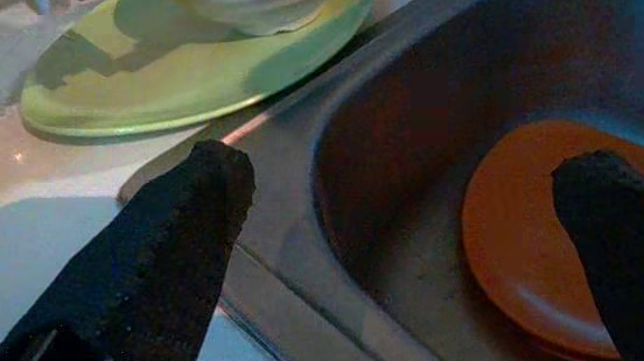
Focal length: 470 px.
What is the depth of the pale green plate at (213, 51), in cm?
30.5
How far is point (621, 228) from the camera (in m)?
0.080
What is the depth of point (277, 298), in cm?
16.9
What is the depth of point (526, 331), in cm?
31.3
